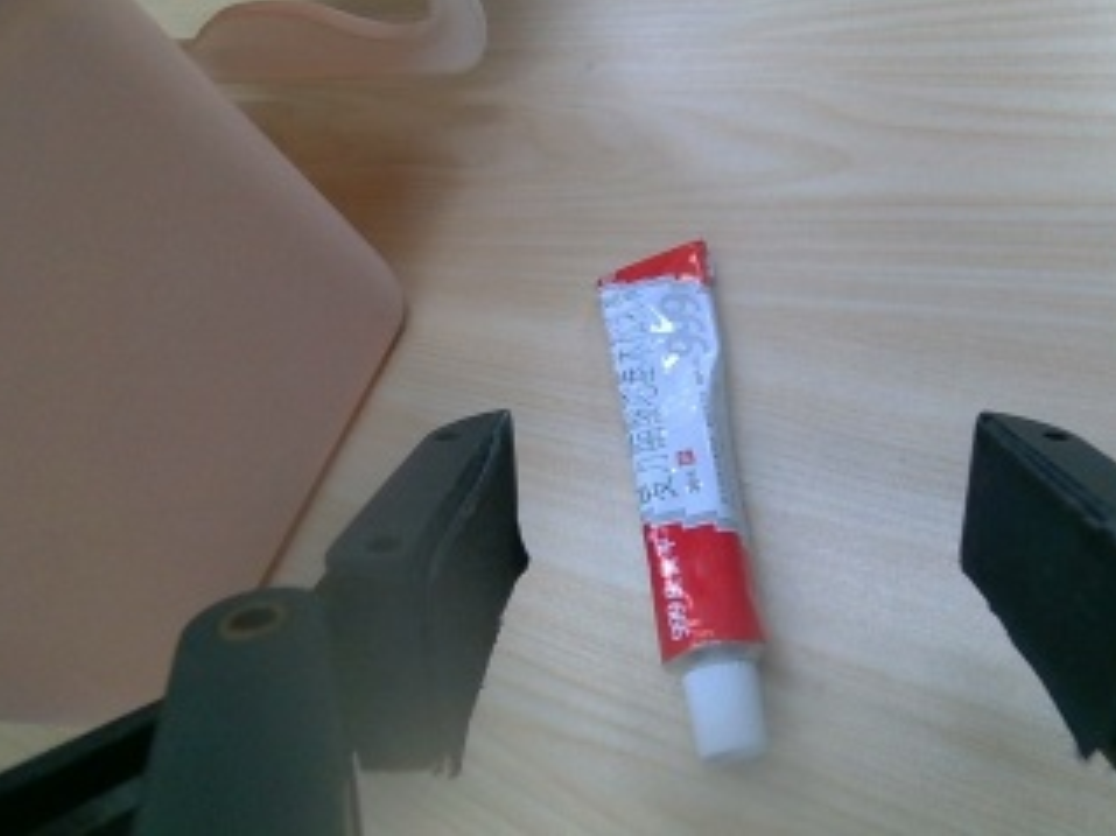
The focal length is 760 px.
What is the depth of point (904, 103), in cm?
21.9
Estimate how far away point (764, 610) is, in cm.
16.7
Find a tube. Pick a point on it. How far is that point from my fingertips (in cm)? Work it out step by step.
Where the fingertips would meet: at (734, 460), depth ≈ 11.2 cm
Tube: at (655, 292), depth ≈ 20.2 cm
Forward = object depth - fingertip depth = 20.2 - 11.2 = 9.0 cm
Right of the fingertips ≈ -1.4 cm
Down from the fingertips ≈ -3.9 cm
Straight-line distance = √(forward² + right² + down²) = √(9.0² + (-1.4)² + (-3.9)²) = 9.9 cm
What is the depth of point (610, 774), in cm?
16.1
